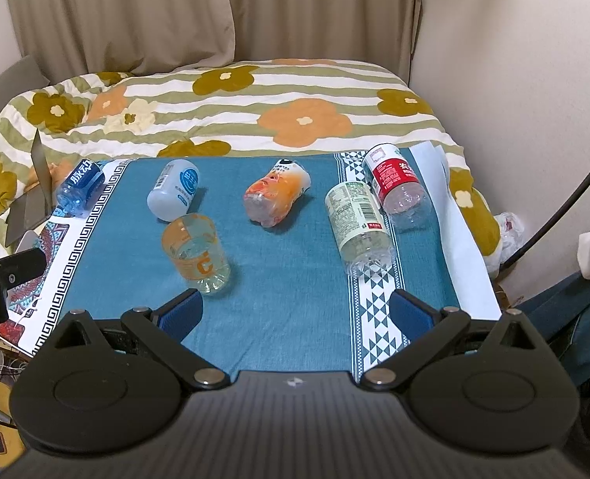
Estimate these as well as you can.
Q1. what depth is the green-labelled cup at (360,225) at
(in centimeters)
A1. Somewhere near 30.9 centimeters.

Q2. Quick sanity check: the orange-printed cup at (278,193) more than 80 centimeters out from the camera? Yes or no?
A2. no

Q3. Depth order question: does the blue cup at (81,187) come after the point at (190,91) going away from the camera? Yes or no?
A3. no

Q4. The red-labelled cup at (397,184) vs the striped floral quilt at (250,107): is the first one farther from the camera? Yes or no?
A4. no

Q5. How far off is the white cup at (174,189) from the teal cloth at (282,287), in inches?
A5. Roughly 7.4 inches.

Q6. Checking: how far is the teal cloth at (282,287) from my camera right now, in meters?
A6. It's about 0.333 meters away.

